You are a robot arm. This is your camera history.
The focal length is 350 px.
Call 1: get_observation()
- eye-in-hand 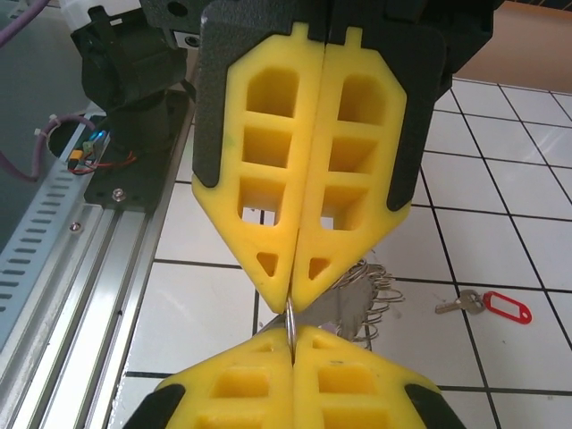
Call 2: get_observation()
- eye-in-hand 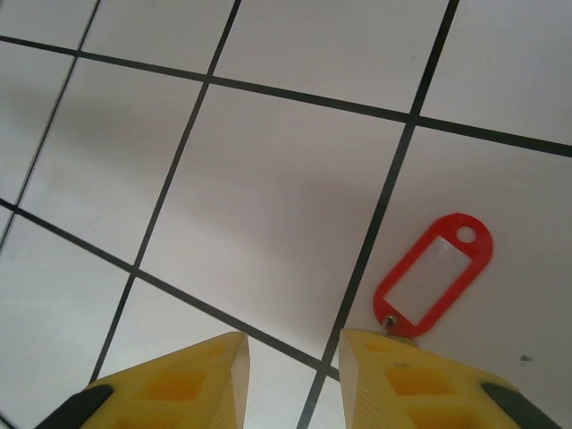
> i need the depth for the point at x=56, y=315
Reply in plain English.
Somewhere near 7.2in.
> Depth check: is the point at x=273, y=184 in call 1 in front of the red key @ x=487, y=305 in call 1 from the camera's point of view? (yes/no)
yes
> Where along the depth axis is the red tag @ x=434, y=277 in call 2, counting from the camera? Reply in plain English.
Estimated at 4.8in.
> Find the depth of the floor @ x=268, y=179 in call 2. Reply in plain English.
It's 6.0in away.
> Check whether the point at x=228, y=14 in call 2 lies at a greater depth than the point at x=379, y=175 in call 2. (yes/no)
yes
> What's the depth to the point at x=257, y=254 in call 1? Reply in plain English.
3.3in, roughly.
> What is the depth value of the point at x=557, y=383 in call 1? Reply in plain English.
12.1in or so.
